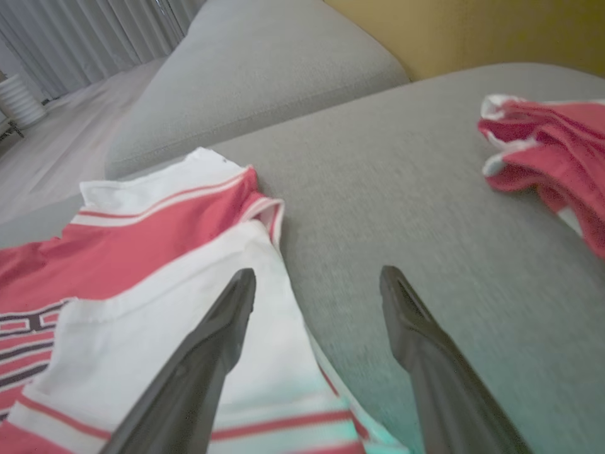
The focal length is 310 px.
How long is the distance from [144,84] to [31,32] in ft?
4.766

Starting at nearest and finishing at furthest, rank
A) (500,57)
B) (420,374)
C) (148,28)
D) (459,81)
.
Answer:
(420,374)
(459,81)
(500,57)
(148,28)

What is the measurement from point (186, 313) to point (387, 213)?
0.425 feet

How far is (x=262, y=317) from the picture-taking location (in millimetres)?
152

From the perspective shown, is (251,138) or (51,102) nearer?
(251,138)

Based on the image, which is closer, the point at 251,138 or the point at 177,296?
the point at 177,296

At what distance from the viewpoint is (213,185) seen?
9.62 inches

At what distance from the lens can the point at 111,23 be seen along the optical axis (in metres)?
2.960

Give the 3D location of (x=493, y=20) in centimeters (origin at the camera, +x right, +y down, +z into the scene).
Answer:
(25.1, -27.3, 41.2)

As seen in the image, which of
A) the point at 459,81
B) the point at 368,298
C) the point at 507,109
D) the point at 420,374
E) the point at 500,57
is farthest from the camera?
the point at 500,57

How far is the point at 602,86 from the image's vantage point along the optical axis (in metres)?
0.263

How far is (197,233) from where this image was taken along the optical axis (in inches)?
8.33

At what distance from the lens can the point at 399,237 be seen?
0.175 meters

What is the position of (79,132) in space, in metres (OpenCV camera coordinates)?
(-1.419, -0.599, 2.047)

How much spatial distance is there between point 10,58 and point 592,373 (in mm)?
4173

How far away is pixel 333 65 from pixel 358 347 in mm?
488

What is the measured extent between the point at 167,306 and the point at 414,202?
158 mm

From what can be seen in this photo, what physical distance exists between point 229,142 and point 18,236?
234mm

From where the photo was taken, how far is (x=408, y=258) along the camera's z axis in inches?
6.42

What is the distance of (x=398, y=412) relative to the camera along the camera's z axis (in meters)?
0.115

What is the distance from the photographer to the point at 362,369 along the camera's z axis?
5.08 inches

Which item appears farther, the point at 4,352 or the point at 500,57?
the point at 500,57

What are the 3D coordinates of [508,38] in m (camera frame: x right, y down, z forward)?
(0.281, -0.257, 0.423)
